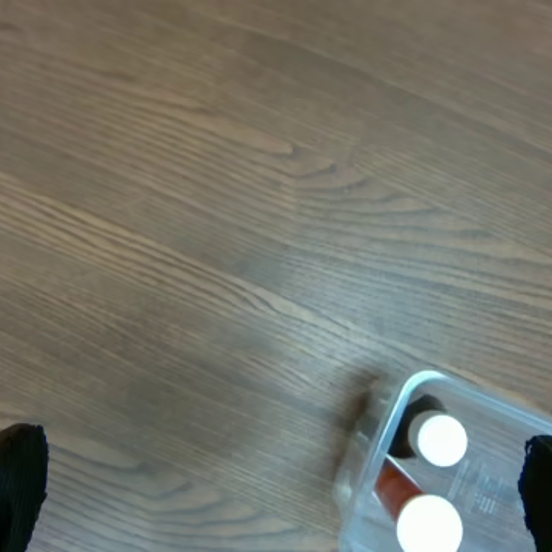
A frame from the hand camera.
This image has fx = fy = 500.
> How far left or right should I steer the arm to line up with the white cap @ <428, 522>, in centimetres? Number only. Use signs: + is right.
7.7
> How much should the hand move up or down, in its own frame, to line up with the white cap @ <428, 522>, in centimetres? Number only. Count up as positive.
-15.8
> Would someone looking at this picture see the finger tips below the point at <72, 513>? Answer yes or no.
no
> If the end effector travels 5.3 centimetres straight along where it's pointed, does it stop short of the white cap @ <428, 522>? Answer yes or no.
yes
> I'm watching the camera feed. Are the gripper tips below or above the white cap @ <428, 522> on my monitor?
above
